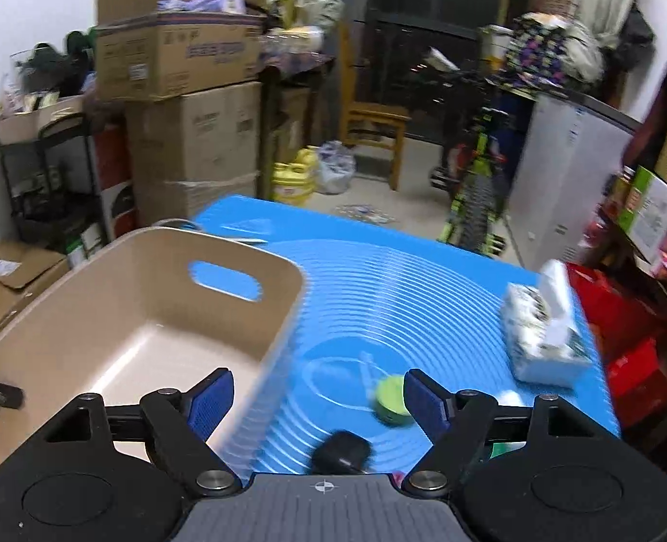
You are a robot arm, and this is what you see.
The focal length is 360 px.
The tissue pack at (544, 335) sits 35.3 cm from the camera.
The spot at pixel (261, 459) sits 27.9 cm from the camera.
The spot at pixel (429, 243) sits 62.3 cm from the camera.
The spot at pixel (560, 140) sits 125.2 cm from the camera.
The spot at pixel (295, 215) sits 64.8 cm from the camera.
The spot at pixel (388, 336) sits 42.2 cm from the camera.
